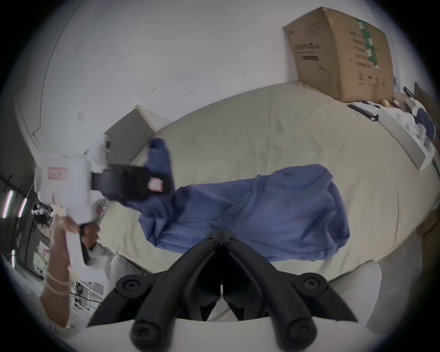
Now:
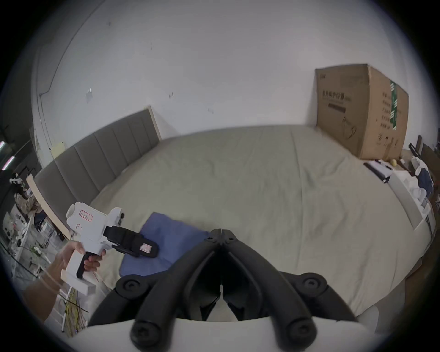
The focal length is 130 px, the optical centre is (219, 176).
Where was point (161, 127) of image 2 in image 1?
[153, 120]
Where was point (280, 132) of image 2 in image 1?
[259, 94]
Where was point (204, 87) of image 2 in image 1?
[180, 74]
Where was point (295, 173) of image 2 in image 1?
[266, 125]
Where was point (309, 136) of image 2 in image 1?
[287, 91]
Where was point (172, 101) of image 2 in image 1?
[156, 94]
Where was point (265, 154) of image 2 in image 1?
[240, 116]
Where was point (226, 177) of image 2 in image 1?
[204, 143]
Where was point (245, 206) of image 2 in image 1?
[216, 162]
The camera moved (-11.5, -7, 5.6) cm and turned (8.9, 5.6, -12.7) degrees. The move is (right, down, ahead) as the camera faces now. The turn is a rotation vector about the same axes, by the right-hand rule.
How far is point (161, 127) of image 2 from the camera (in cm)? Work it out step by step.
Match in image 1: (153, 120)
Lens distortion: too large to triangulate
Depth ≈ 117.1 cm
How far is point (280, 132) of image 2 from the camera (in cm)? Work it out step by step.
Match in image 1: (259, 94)
Lens distortion: too large to triangulate
Depth ≈ 78.3 cm
